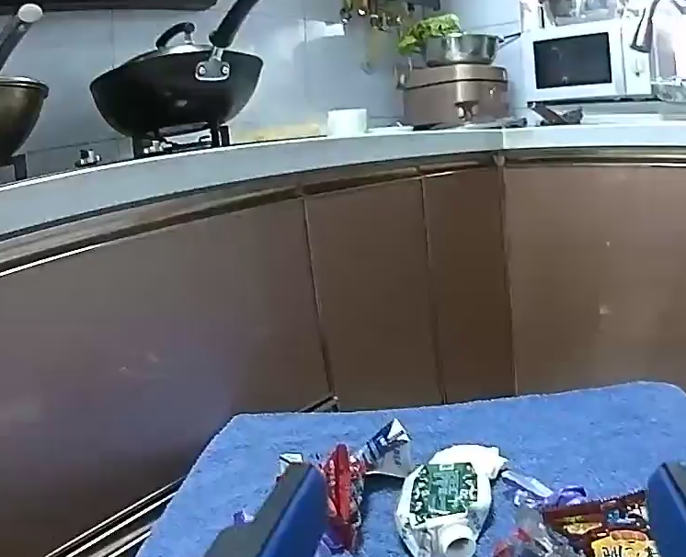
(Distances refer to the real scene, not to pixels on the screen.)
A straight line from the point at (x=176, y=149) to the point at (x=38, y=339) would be 0.49 m long.
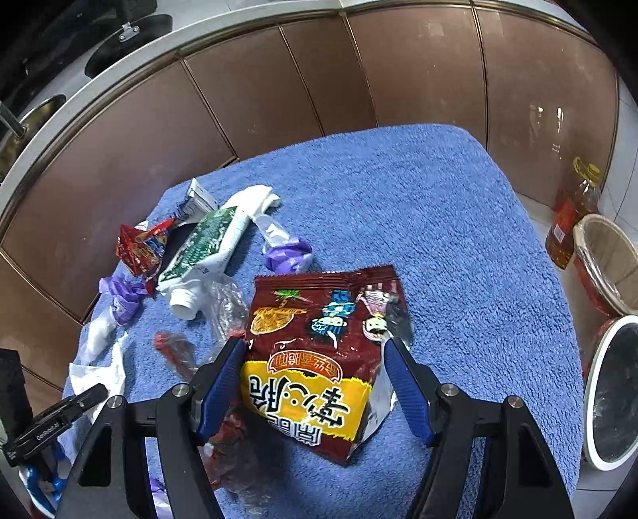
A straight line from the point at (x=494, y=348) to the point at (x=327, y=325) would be 0.10 m long.
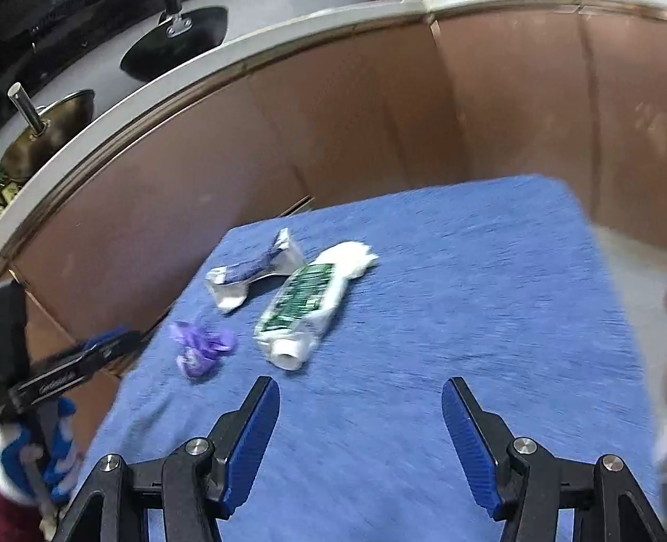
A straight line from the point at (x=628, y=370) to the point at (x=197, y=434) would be 0.38 m long.
